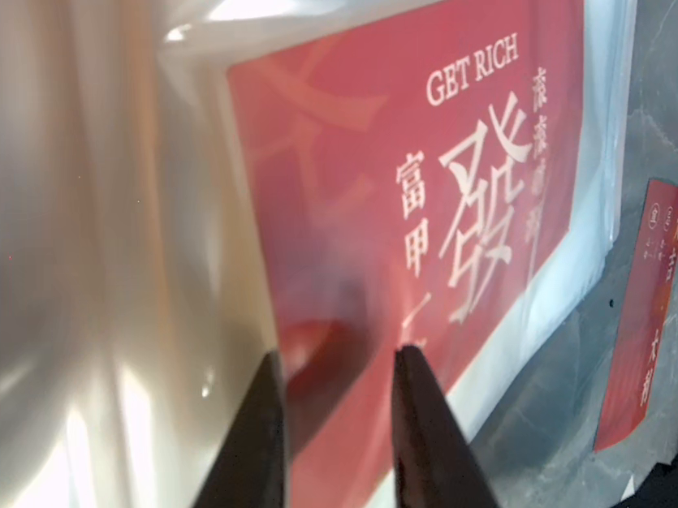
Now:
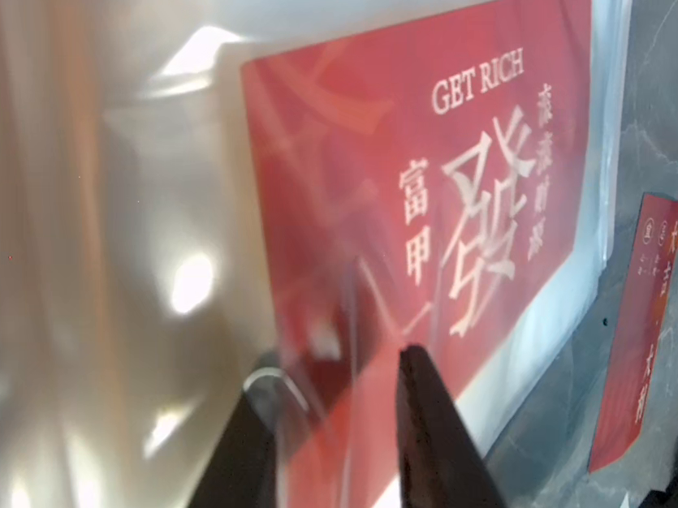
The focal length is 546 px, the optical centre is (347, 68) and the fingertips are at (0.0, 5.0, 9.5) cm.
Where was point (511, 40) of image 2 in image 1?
[523, 15]
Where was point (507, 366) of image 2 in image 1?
[508, 343]
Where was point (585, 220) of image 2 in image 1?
[583, 203]
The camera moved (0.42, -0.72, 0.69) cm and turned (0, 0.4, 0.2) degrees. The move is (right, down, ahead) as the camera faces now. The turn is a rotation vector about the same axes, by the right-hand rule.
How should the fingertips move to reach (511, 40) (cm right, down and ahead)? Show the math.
In image 1: (523, 15)
Lens distortion: small
With the camera's turn undone = (523, 15) rotated by (0, -0.4, -0.2) degrees = (519, 15)
Parallax in y = 15 - 40 = -25 px
Pixels from centre = 15 - 68 = -53 px
Depth = (focal length * move down - pixels from centre * move ahead) / parallax = (546 * (-0.72) - (-53) * 0.69) / (-25) = (-393.12 - (-36.57)) / (-25) = -356.55 / (-25) = 14.3 cm
Right of the camera = (x - centre x) * depth / focal length = (511 - 347) * 14.3 / 546 = 4.3 cm
Down from the camera = (y - centre y) * depth / focal length = (40 - 68) * 14.3 / 546 = -0.7 cm
Offset = (right, down, depth) - fingertips = (4.3, -0.7, 14.3) - (0.0, 5.0, 9.5) = (4.3, -5.7, 4.8) cm
Between the fingers? no
